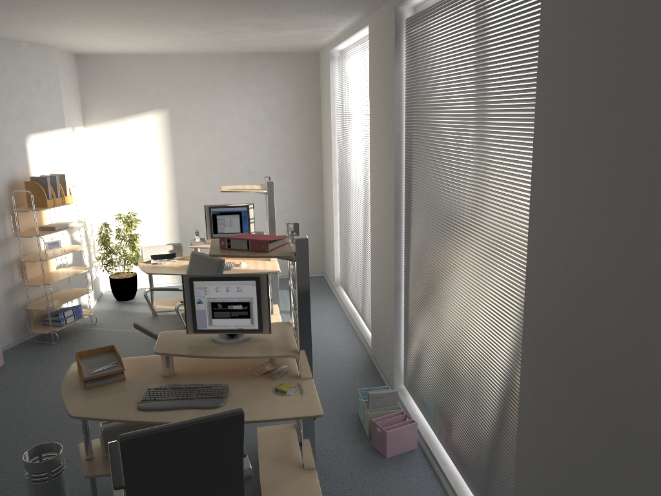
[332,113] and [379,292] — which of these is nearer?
[379,292]

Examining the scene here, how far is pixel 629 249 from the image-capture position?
172 centimetres

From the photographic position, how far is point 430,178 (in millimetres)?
3668

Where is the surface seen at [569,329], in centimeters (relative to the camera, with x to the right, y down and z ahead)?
(86, 29, 207)

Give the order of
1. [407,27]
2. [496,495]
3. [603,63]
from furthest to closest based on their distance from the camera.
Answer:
1. [407,27]
2. [496,495]
3. [603,63]

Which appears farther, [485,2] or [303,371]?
[303,371]

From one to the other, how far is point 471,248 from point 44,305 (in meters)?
4.64

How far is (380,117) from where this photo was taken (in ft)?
14.9

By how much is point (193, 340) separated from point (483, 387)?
1730 millimetres

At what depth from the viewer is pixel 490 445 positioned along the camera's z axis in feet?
9.79

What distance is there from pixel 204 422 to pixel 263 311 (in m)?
1.20

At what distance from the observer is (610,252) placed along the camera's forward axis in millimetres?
1809

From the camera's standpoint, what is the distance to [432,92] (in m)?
3.53

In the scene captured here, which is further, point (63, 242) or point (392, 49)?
point (63, 242)

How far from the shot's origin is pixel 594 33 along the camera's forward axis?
1822 millimetres

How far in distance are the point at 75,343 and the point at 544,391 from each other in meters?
4.98

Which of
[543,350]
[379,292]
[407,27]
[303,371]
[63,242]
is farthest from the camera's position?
[63,242]

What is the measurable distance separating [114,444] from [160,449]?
1.56ft

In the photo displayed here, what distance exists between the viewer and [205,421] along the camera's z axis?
2287mm

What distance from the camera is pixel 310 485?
330 centimetres

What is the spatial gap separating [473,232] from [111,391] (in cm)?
219

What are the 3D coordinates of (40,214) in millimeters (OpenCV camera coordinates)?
(-3040, -356, 6012)

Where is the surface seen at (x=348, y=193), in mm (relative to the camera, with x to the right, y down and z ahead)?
(205, -608, 6386)
